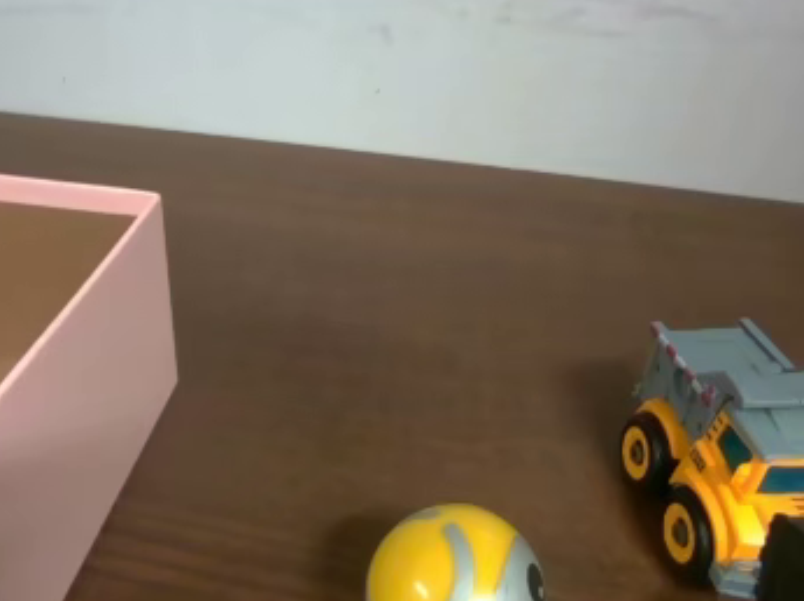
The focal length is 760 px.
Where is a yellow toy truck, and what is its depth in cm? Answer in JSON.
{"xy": [737, 446], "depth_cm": 26.6}
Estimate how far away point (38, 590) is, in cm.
24.7
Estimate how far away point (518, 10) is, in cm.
54.4
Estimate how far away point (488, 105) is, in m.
0.584
